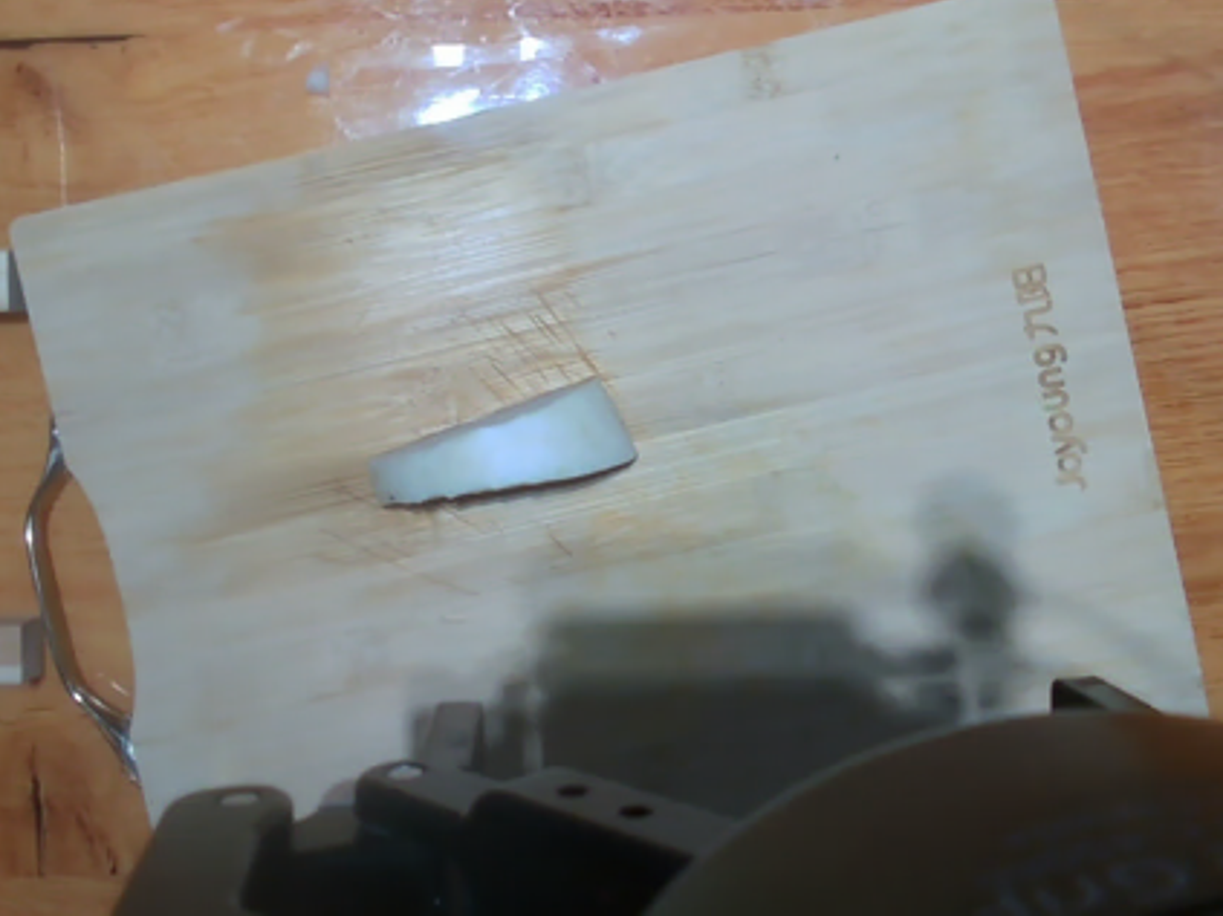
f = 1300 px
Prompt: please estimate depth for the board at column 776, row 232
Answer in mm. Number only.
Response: 407

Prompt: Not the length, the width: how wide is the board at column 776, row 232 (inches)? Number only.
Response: 8.4

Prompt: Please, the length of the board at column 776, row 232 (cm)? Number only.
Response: 32.2

